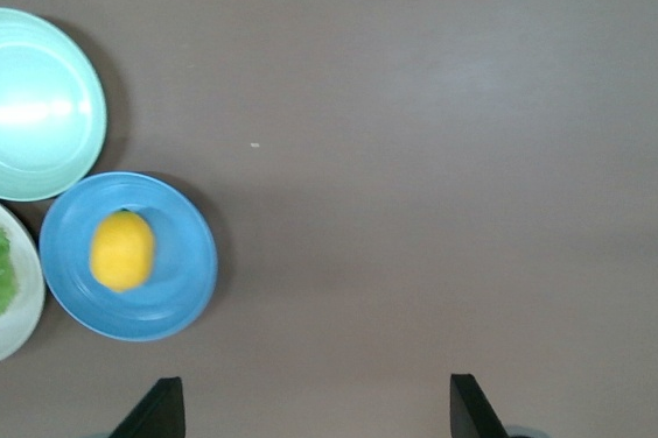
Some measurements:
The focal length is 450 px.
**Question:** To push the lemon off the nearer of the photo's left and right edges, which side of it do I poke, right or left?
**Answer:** right

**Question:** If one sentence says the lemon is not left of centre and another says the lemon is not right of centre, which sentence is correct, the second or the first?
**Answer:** the second

